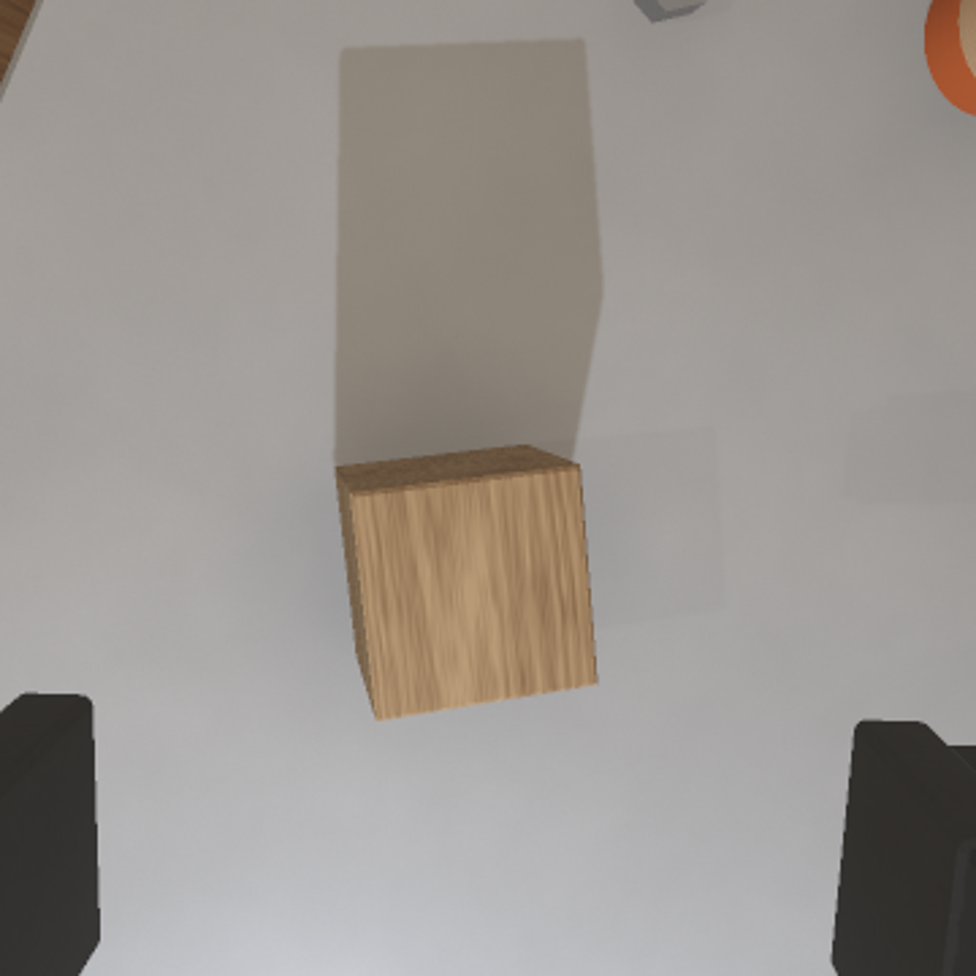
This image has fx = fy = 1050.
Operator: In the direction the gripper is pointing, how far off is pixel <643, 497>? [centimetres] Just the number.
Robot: 19.2
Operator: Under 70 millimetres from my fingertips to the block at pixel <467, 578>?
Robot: No.
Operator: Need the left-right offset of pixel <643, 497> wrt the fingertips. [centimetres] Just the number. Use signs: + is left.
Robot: -4.4
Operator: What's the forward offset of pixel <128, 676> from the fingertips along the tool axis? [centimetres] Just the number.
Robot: 16.2
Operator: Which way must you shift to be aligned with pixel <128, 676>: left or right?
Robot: left
